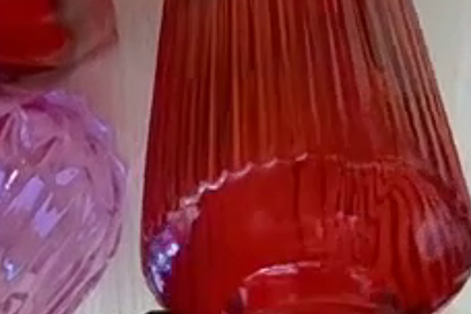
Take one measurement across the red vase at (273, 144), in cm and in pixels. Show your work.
Actual size ≈ 4.6 cm
Edges: (149, 144), (453, 144)
Size in the image = 453 - 149 = 304 px
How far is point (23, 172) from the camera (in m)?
0.171
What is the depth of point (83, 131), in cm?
18.4
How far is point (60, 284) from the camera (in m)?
0.174
